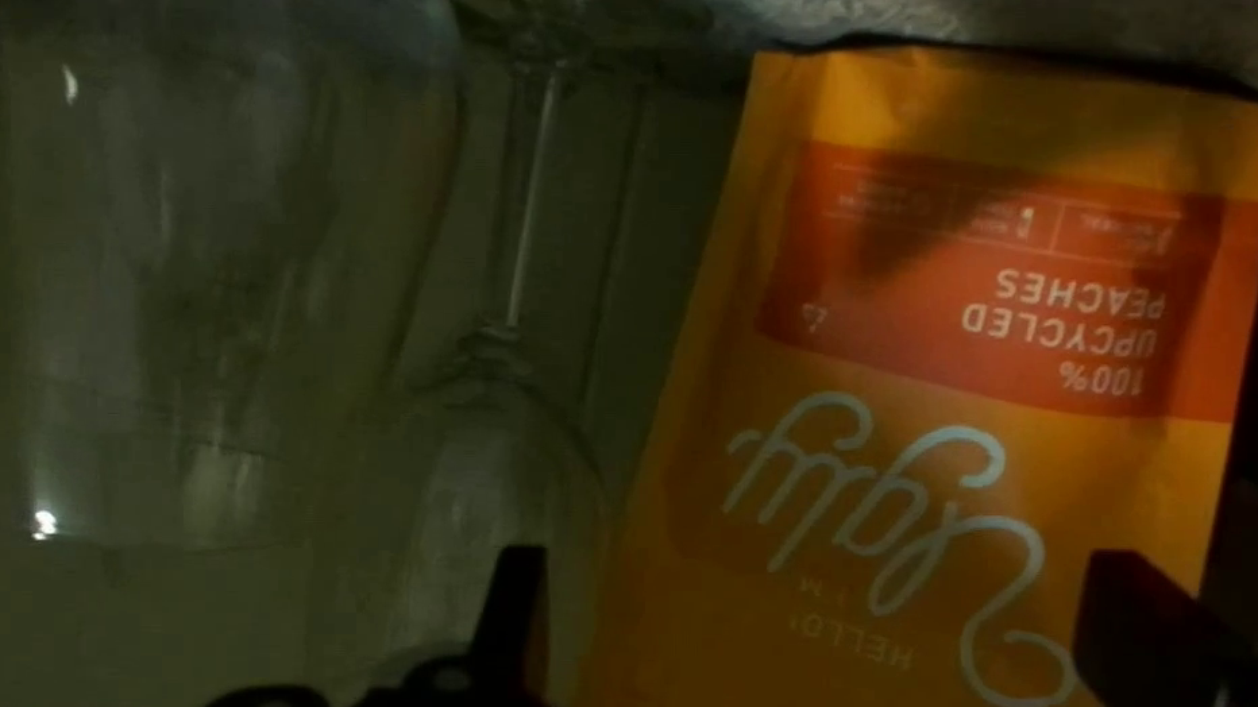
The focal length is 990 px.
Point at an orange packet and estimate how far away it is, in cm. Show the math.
Location: (967, 351)
Edges: (676, 350), (1216, 516)
Size in the image = √((1216 - 676)² + (516 - 350)²) = 565 px
Real size ≈ 12.3 cm
Depth = focal length · real size / size in the image = 990 · 12.3 / 565 = 21.6 cm
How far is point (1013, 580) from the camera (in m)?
0.21
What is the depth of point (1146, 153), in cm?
18.2
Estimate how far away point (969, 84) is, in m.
0.19
